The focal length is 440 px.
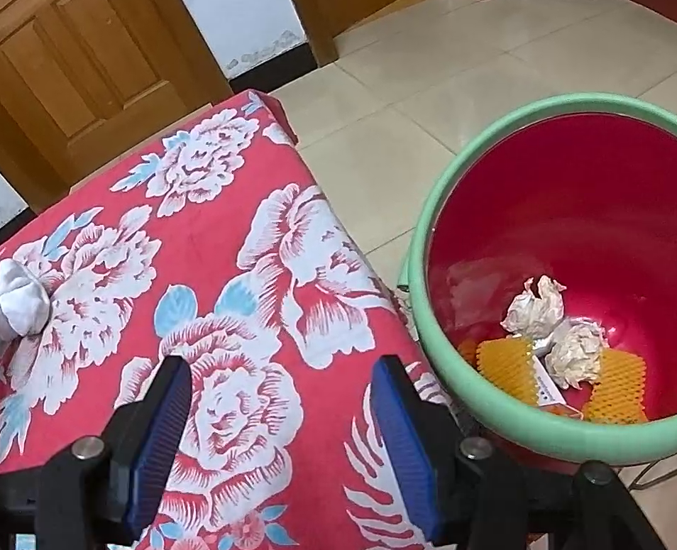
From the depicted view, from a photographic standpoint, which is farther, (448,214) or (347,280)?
(448,214)

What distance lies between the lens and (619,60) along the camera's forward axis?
112.3 centimetres

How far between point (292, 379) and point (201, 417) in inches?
1.93

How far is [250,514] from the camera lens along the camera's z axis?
0.524 ft

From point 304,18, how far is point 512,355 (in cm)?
153.3

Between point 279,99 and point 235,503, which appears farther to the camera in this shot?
point 279,99

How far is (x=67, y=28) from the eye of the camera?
1246 millimetres

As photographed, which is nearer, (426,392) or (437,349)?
(426,392)

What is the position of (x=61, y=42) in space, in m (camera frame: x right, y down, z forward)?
(-1.059, -0.917, 1.272)

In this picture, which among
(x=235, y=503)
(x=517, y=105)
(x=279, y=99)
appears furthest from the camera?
(x=279, y=99)

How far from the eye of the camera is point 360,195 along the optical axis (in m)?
1.094

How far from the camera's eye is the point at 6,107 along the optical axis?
1.323 meters

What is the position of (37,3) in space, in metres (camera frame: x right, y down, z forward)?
(-1.110, -1.041, 1.123)

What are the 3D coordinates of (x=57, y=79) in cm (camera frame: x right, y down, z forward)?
(-111.4, -79.6, 136.3)

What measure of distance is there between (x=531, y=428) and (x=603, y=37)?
1.681 metres

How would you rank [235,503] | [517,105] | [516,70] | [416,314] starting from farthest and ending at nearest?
1. [516,70]
2. [517,105]
3. [416,314]
4. [235,503]

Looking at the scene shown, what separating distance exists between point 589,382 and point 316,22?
157.6 centimetres

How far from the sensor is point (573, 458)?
15.7 centimetres

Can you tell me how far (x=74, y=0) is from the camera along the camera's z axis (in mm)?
1187

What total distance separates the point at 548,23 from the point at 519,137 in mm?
1576

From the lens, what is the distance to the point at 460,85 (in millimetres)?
1266

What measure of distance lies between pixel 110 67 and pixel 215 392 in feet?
5.703

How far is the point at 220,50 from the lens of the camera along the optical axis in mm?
1413
